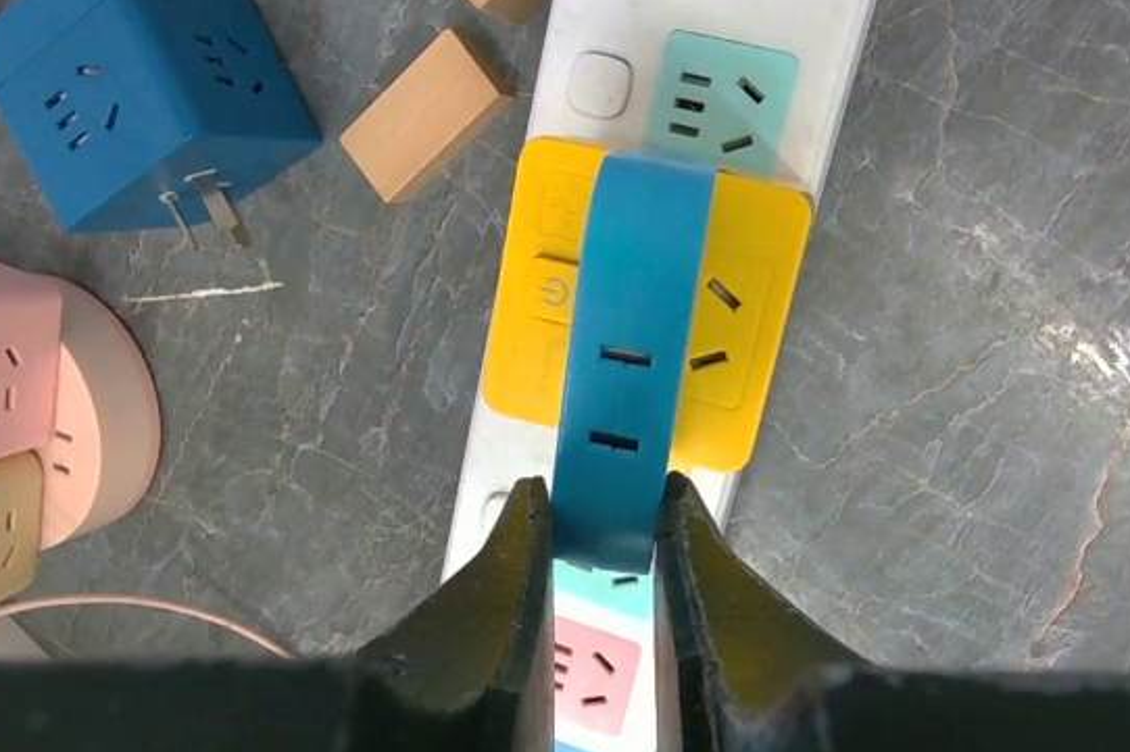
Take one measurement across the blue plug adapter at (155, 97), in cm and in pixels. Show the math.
Actual size ≈ 7.8 cm
Endpoints: (31, 166), (269, 36)
Size in pixels = √((269 − 31)² + (166 − 36)²) = 271 px
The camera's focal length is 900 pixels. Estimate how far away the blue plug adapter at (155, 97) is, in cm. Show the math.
Distance = focal length × actual size ÷ size in pixels = 900 × 7.8 ÷ 271 = 25.9 cm
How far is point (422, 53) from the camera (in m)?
0.263
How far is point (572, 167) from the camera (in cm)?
17.8
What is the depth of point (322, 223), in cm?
29.9
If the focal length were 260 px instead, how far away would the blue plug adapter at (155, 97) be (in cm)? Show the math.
Distance = focal length × actual size ÷ size in pixels = 260 × 7.8 ÷ 271 = 7.5 cm
